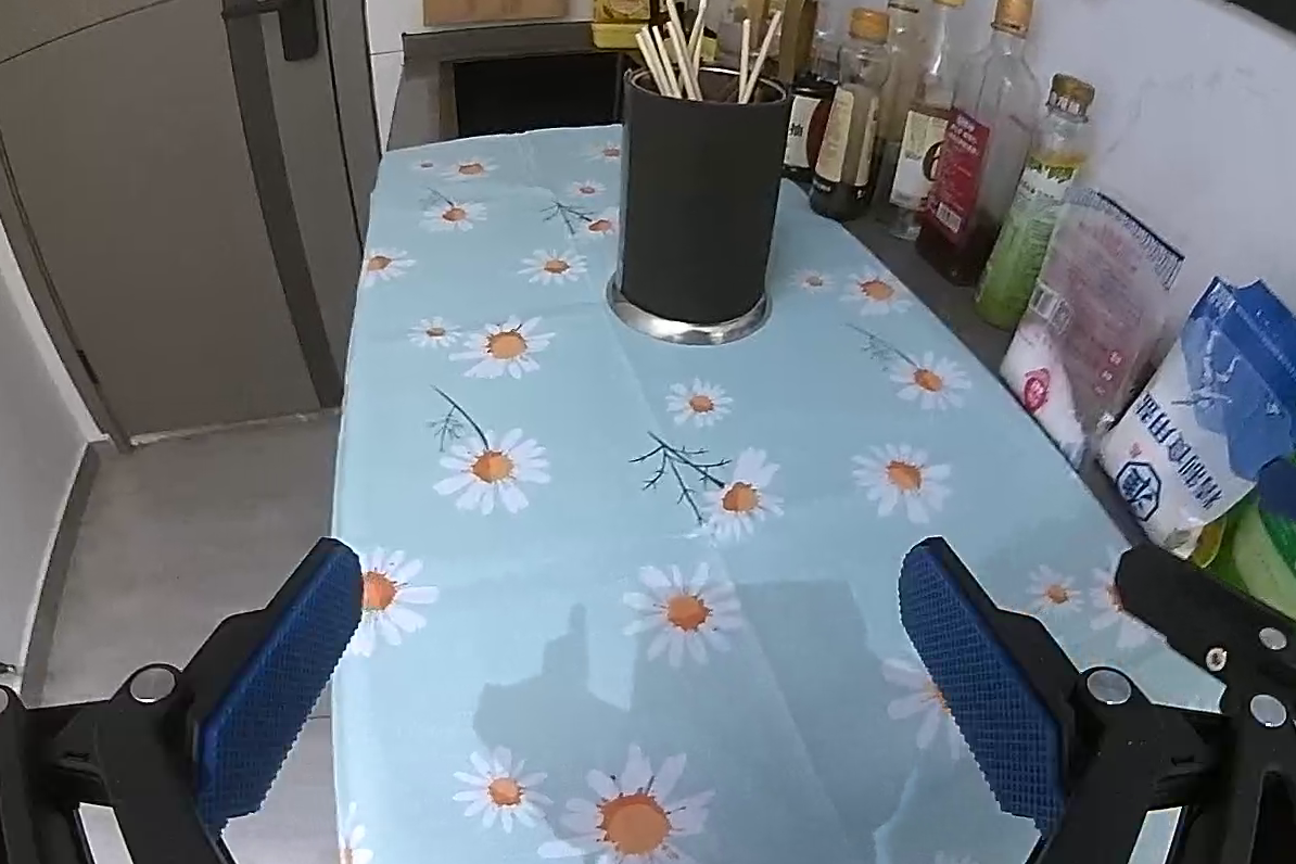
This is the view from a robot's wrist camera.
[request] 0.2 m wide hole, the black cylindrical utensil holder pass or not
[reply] Yep.
